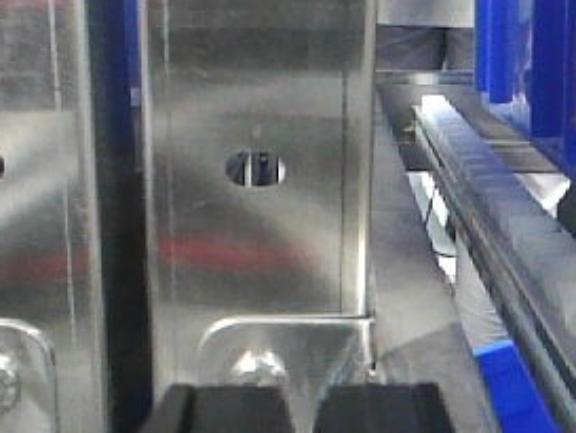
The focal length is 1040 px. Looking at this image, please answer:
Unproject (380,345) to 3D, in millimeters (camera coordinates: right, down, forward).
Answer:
(20, 28, 232)

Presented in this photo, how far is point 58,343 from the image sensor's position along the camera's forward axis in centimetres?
23.0

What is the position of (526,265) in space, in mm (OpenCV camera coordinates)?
(112, 23, 492)

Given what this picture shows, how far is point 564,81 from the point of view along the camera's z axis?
20.71 inches

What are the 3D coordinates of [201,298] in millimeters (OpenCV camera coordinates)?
(-19, 18, 233)

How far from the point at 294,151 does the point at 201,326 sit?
0.046m

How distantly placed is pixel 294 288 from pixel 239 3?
0.212 ft

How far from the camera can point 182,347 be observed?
23.4 centimetres

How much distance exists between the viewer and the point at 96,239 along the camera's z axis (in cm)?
22.3

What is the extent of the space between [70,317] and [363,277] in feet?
0.212

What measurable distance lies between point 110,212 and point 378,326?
65 mm

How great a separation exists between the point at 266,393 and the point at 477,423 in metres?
0.096

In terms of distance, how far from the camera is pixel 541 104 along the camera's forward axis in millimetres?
557

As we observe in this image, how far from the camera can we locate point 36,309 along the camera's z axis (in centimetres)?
22.8

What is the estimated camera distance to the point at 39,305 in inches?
8.96

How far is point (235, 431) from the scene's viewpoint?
0.333 ft

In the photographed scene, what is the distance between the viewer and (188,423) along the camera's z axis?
103 millimetres

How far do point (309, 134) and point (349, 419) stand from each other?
4.92 inches
